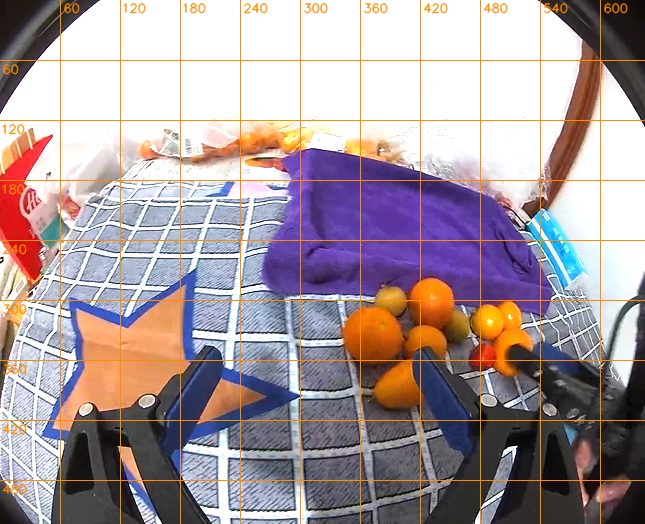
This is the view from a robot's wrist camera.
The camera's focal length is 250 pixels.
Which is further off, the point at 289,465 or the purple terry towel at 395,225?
That would be the purple terry towel at 395,225.
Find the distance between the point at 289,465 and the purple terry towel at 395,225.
Estimated: 25.4 cm.
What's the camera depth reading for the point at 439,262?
It's about 24.5 cm away.
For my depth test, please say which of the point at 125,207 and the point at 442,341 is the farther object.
Farther: the point at 125,207
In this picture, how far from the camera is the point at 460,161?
Depth: 32.4 cm.
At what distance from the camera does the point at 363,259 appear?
Maybe 17.5 cm.
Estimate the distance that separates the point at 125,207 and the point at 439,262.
35.8 cm or so.
